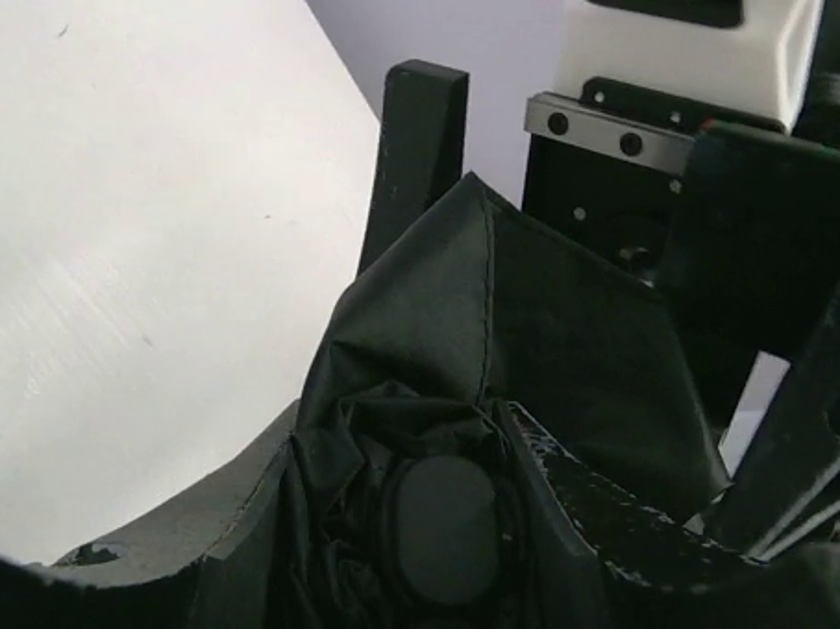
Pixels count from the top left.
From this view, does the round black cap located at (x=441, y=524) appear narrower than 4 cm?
Yes
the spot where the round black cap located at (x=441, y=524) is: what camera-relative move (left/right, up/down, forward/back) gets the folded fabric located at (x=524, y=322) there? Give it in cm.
1.7 cm to the left, 3.0 cm down, 3.3 cm back
